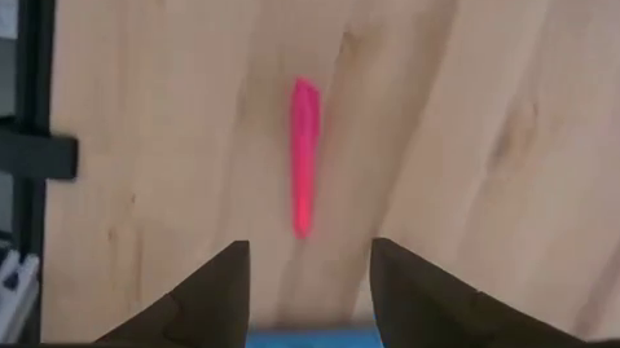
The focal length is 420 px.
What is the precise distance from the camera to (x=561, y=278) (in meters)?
0.254

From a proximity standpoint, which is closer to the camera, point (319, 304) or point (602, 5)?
point (602, 5)

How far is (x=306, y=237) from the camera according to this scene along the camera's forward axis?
0.245 meters

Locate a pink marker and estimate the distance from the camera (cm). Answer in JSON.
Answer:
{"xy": [304, 155], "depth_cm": 22.4}

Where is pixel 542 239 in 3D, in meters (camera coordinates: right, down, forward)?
(0.131, 0.038, 0.247)

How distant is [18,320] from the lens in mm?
244

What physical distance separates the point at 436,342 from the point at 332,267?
7.06 inches

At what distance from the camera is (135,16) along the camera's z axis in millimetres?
213

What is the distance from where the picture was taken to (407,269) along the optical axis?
0.283 feet

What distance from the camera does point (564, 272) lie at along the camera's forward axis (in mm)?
252

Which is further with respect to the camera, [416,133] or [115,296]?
[115,296]

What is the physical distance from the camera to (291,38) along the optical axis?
217 mm

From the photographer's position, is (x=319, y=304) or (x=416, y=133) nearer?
(x=416, y=133)

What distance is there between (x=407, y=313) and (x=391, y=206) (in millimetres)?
159

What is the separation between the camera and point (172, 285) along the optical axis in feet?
0.832

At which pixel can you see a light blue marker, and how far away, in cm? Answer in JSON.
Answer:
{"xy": [308, 340], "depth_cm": 25.0}

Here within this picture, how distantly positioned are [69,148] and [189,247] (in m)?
0.089

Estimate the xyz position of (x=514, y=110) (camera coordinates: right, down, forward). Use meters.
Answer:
(0.106, -0.033, 0.228)

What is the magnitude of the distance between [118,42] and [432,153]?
0.179 meters
